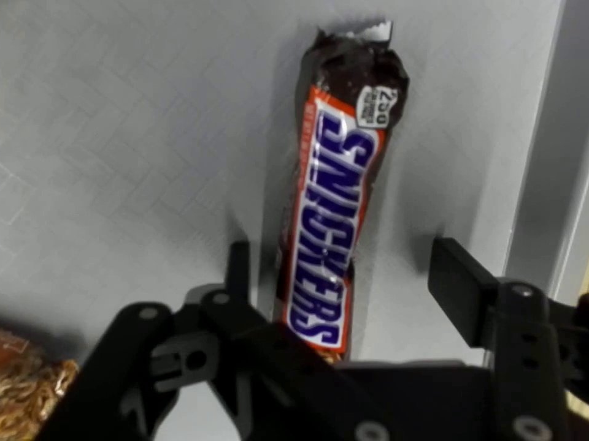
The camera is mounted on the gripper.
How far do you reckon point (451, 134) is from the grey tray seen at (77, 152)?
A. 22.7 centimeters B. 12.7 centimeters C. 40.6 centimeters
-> B
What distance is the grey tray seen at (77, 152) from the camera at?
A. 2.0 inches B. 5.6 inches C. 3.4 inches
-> B
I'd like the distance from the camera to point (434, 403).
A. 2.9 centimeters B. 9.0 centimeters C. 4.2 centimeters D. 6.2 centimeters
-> B
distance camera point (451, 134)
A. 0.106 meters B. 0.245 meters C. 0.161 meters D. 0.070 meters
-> C
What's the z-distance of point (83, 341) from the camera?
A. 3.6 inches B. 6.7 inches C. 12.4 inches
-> B
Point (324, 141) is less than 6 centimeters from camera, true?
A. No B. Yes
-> A
